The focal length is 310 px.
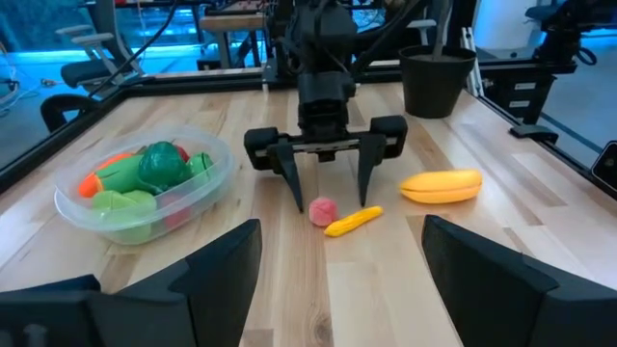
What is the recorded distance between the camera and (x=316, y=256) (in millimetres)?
288

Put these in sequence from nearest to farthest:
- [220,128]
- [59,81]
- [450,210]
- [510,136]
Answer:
[450,210], [510,136], [220,128], [59,81]

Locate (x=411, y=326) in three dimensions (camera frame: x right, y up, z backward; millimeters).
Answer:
(74, -110, -230)

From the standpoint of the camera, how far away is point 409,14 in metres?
0.632

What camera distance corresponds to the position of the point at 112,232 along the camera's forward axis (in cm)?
28.7

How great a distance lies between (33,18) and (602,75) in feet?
21.999

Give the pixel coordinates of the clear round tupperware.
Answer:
(145,183)

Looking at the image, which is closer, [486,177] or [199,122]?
[486,177]

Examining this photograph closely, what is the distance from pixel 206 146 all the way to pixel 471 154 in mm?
357

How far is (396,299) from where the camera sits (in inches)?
9.78

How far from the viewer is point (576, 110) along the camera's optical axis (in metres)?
2.739

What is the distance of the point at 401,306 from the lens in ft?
0.799

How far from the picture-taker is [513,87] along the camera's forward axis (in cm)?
72.3

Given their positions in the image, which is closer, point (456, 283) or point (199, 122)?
point (456, 283)

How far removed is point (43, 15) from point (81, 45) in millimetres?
2406

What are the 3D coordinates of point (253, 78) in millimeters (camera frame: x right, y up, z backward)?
(-134, 225, -714)

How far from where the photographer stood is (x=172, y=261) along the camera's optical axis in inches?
11.45

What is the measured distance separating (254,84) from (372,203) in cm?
46.2
